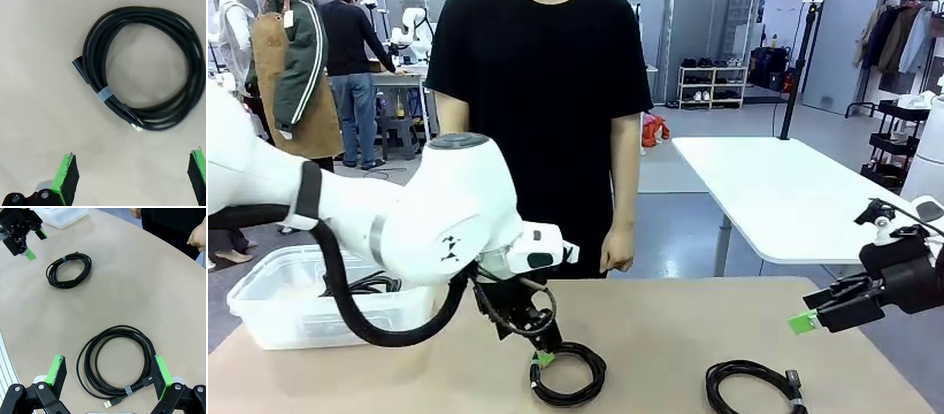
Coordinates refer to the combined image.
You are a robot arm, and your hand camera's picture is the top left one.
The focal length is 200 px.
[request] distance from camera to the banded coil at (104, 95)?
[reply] around 21.1 cm
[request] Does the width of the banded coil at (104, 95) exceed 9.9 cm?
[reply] yes
